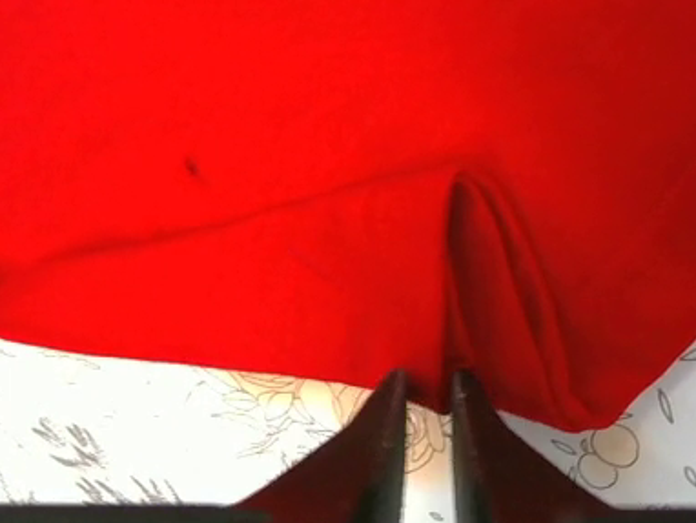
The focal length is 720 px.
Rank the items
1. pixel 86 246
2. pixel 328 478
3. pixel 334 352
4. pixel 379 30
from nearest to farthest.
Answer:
pixel 328 478 < pixel 379 30 < pixel 334 352 < pixel 86 246

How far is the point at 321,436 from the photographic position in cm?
18.2

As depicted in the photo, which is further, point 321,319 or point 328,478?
point 321,319

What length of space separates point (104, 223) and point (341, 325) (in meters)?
0.075

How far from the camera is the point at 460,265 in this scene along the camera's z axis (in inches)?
5.75

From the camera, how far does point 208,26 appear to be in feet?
0.553

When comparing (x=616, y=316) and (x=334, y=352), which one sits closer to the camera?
(x=616, y=316)

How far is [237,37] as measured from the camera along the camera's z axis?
0.542 feet

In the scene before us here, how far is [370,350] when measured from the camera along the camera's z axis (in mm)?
162

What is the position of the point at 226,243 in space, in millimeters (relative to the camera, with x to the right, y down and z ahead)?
(-28, -4, 176)

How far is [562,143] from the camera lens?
13.4 centimetres

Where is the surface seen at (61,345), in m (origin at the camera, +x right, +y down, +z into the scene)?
(-0.079, 0.023, 0.207)

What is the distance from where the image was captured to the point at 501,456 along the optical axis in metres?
0.093

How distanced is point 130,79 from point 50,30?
2.8cm

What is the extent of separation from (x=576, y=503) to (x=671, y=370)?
70mm

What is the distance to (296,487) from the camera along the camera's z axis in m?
0.085

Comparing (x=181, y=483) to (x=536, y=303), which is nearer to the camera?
(x=536, y=303)

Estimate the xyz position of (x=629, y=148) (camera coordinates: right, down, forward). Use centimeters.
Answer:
(5.2, -2.1, 12.8)

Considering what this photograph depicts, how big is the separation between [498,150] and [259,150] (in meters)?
0.057

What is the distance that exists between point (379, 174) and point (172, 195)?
0.058 metres

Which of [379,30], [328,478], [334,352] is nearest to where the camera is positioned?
[328,478]

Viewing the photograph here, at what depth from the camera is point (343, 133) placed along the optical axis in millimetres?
157
